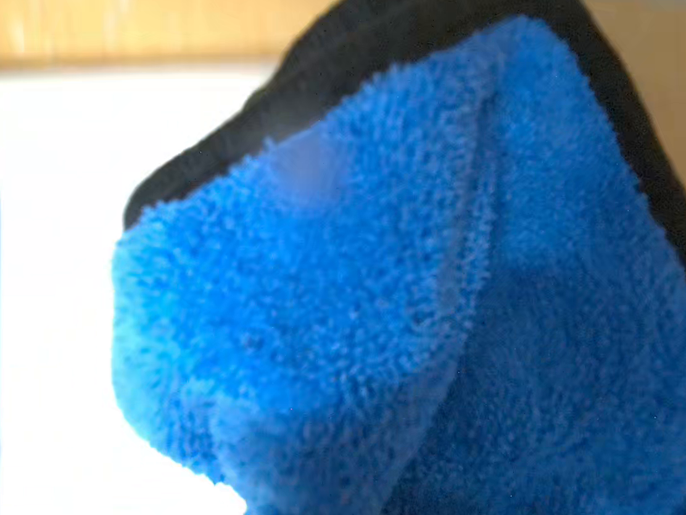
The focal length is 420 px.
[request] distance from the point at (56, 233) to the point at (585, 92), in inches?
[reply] 5.7 in
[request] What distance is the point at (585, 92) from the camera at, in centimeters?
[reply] 9.4 cm
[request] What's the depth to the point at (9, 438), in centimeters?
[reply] 11.8 cm
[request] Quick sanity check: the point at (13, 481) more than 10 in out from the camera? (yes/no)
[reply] No
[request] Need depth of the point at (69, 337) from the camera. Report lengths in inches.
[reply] 4.7 in
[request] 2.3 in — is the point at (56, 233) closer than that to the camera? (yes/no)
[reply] No
